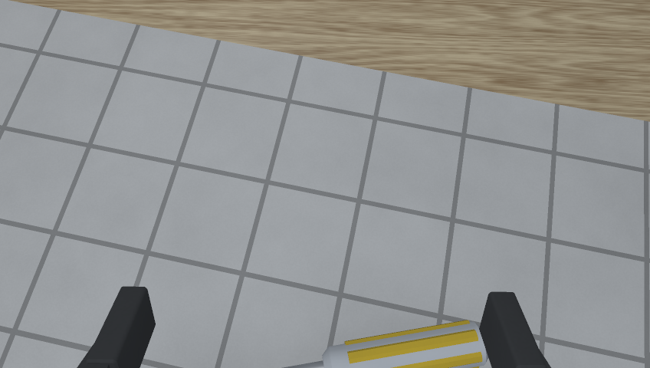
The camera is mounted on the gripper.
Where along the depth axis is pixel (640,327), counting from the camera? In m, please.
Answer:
0.220
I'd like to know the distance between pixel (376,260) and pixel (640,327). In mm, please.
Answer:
118
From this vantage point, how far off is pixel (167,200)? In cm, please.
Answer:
23.7
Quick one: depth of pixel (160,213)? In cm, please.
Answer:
23.5
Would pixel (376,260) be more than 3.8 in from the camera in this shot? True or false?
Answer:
true
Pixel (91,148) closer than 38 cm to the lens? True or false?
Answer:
true
